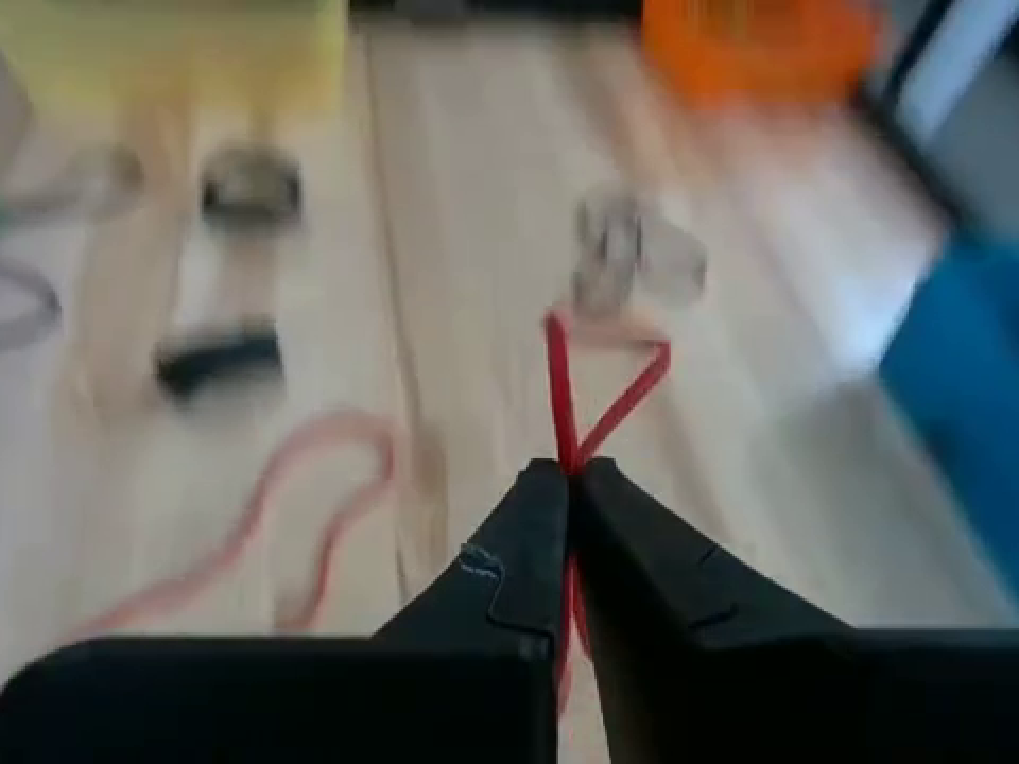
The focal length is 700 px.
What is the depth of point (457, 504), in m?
0.271
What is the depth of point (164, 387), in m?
0.270
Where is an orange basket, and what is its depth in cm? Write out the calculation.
Position in the image: (784, 51)
Edge pixels: (646, 53), (875, 53)
Apparent span = 875 − 646 = 229 px
Physical span ≈ 15.5 cm
Depth = focal length × physical span ÷ apparent span = 700 × 15.5 ÷ 229 = 47.4 cm
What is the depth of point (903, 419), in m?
0.332
